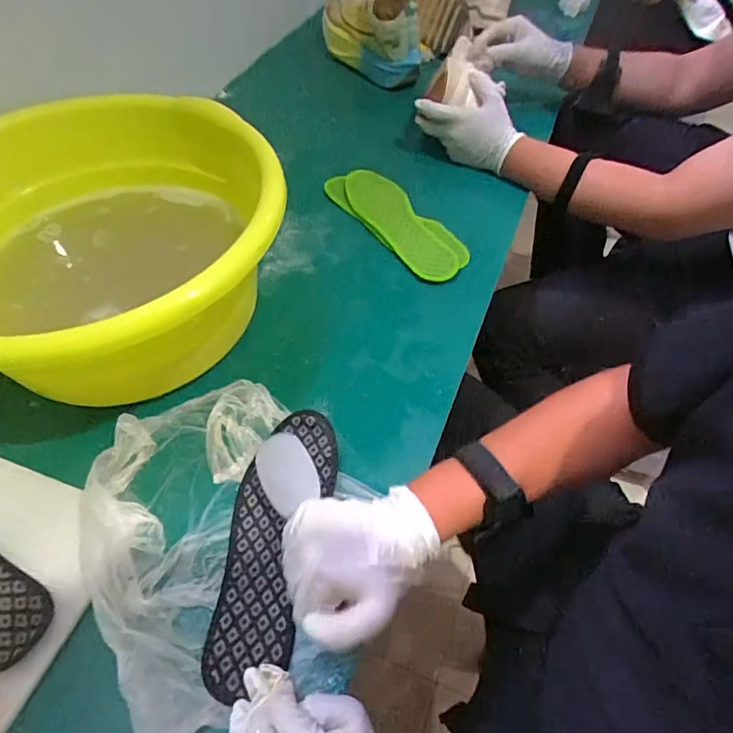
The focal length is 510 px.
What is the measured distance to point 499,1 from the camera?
98.7 centimetres

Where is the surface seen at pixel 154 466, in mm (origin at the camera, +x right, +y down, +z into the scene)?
(-212, 100, 505)

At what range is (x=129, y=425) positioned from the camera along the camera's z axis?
510 mm

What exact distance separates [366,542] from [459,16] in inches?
41.34

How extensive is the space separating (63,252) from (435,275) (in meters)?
0.44

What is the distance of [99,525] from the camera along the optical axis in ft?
1.39

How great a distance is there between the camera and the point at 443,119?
78.7 centimetres

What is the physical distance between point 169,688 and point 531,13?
144.3 centimetres

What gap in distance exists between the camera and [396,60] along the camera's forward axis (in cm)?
90.9

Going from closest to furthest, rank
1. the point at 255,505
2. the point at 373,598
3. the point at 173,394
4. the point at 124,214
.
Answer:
1. the point at 373,598
2. the point at 255,505
3. the point at 173,394
4. the point at 124,214

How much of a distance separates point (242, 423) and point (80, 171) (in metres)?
0.37

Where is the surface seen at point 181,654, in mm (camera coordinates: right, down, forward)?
(-147, 228, 402)

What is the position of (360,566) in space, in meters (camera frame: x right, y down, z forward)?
(-0.004, 0.139, 0.351)

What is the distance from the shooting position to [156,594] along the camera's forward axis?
0.43m

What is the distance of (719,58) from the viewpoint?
0.87 metres

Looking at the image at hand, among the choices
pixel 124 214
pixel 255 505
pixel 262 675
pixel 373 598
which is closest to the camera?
pixel 373 598

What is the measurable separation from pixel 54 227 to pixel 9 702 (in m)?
0.48

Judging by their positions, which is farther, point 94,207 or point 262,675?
point 94,207

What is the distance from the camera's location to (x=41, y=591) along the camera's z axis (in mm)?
424

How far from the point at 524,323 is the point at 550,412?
1.695 feet

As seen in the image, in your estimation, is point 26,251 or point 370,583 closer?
point 370,583

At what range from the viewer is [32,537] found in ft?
1.48

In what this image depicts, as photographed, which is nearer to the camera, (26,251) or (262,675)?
(262,675)
